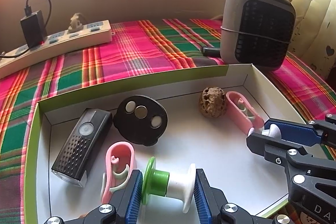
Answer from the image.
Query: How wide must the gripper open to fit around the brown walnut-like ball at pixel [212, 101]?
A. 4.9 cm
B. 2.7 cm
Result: B. 2.7 cm
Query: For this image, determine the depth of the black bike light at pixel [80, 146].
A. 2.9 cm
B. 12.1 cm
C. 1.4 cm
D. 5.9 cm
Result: B. 12.1 cm
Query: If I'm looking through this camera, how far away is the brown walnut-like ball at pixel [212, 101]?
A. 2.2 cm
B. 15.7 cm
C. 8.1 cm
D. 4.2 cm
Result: B. 15.7 cm
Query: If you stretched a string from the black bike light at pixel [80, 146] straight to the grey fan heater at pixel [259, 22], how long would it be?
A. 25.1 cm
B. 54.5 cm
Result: A. 25.1 cm
